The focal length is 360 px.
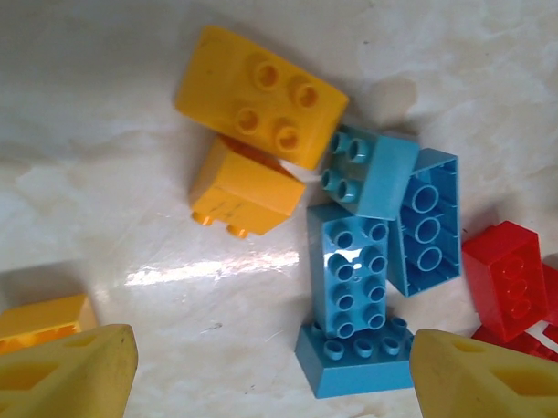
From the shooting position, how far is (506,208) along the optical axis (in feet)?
0.670

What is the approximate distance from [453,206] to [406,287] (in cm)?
4.3

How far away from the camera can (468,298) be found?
0.222 meters

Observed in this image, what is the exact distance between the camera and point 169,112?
13.7 centimetres

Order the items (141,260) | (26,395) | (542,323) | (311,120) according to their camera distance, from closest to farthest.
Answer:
1. (26,395)
2. (311,120)
3. (141,260)
4. (542,323)

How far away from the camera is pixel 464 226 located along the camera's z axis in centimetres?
20.0

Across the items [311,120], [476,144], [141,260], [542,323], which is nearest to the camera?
[311,120]

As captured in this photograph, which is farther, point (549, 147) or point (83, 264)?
point (549, 147)

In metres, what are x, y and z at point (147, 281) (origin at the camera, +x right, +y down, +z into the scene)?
(-0.059, 0.032, 0.158)

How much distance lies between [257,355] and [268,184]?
10.9cm

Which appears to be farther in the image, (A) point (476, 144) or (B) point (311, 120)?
(A) point (476, 144)

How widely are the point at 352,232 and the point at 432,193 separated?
4.0 cm

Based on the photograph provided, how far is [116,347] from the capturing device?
82 millimetres

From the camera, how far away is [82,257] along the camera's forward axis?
14.6 centimetres

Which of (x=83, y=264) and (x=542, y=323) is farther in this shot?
(x=542, y=323)

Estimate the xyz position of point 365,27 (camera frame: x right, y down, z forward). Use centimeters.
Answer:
(3.5, -7.4, 14.7)

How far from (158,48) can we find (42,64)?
0.128 feet

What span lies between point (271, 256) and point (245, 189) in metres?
0.057

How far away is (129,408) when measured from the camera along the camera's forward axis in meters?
0.179

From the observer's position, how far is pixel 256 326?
0.183 metres

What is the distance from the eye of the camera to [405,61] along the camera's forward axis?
0.157m

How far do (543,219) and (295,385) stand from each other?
178mm

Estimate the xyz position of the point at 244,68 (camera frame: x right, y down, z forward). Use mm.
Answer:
(-12, -47, 121)
